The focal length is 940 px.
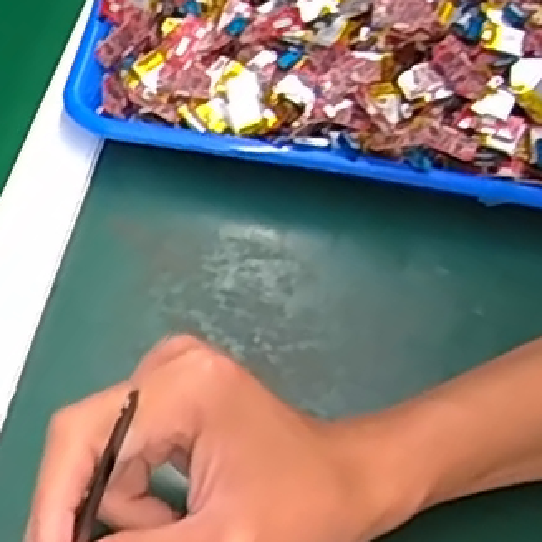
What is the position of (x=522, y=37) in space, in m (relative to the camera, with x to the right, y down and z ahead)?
(0.131, -0.123, 0.503)

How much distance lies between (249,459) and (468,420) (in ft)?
0.318

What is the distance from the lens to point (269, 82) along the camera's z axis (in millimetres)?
495

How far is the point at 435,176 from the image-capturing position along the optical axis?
48.7cm

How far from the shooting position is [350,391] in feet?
1.453

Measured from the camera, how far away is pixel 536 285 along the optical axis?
49.6 centimetres

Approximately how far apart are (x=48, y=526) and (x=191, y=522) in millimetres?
46

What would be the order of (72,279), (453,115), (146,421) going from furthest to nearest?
(453,115) > (72,279) > (146,421)

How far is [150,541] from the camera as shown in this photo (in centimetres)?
30.7

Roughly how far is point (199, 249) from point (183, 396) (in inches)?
7.16

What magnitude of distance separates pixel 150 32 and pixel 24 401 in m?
0.225

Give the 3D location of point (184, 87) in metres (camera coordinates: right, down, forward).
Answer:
(-0.046, -0.099, 0.498)

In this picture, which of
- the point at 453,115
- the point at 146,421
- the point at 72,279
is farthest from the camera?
the point at 453,115

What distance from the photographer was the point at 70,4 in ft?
2.364

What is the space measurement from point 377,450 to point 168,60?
253 mm

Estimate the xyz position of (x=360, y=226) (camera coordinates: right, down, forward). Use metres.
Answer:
(0.045, -0.024, 0.491)

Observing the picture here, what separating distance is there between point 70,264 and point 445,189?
194 millimetres

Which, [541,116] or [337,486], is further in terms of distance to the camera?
[541,116]

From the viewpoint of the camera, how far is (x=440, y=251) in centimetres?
49.3

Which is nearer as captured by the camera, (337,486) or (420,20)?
(337,486)

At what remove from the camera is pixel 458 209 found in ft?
1.623

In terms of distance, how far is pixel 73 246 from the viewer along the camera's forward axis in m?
0.457
